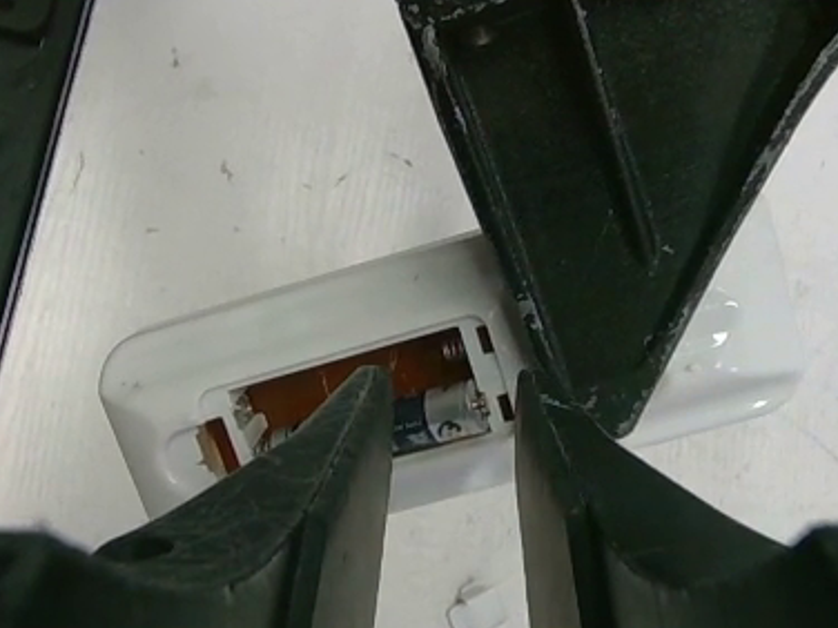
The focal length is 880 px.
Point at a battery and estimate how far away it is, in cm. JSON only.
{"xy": [444, 415], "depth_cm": 16.2}
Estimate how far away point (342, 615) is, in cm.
9.1
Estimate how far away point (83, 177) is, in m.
0.348
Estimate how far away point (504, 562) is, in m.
0.373
